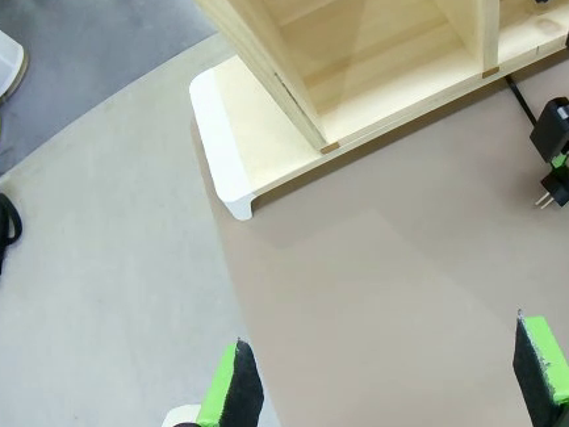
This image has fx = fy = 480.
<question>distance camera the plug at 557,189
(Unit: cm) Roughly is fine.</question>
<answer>42 cm</answer>
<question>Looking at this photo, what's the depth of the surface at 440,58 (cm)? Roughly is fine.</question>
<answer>47 cm</answer>
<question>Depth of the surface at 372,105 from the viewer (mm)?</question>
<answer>485 mm</answer>
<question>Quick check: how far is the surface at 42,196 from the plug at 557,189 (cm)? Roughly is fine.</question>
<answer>203 cm</answer>
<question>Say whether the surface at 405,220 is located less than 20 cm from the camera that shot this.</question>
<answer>no</answer>
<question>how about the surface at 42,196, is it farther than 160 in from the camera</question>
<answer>no</answer>
